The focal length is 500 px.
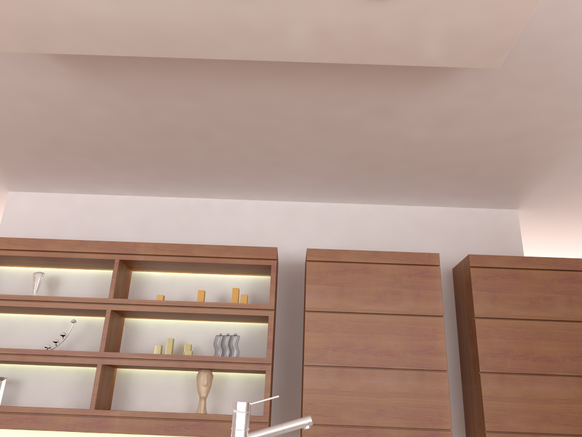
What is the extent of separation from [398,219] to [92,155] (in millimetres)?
2261

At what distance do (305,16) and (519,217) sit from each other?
9.58 ft

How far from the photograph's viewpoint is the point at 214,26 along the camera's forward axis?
1988 millimetres

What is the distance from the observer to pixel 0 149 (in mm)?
3323

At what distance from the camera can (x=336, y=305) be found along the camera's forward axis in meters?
3.29

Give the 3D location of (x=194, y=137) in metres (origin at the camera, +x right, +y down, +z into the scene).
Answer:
(-0.59, -0.49, 3.09)

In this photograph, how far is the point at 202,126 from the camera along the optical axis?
9.71 ft

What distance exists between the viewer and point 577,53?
88.9 inches

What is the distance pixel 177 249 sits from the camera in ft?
11.2

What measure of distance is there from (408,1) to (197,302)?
87.9 inches

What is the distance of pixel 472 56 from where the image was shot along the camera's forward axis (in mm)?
2094

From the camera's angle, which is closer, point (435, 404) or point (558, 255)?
point (435, 404)

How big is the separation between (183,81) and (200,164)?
3.04ft

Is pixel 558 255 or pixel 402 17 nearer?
pixel 402 17

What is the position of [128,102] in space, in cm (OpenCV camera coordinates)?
(-89, -63, 276)

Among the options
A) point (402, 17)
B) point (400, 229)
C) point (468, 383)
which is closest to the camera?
point (402, 17)

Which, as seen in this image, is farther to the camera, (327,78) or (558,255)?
(558,255)

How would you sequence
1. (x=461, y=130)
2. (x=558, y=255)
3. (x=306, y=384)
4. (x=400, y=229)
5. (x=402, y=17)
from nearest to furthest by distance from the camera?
(x=402, y=17) < (x=461, y=130) < (x=306, y=384) < (x=400, y=229) < (x=558, y=255)

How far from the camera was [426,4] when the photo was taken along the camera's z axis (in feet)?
6.05

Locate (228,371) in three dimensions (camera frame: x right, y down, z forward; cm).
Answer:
(-41, 102, 334)

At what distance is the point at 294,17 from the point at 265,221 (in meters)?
2.13

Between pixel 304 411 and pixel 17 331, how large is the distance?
2.07 m

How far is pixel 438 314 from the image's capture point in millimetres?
3272
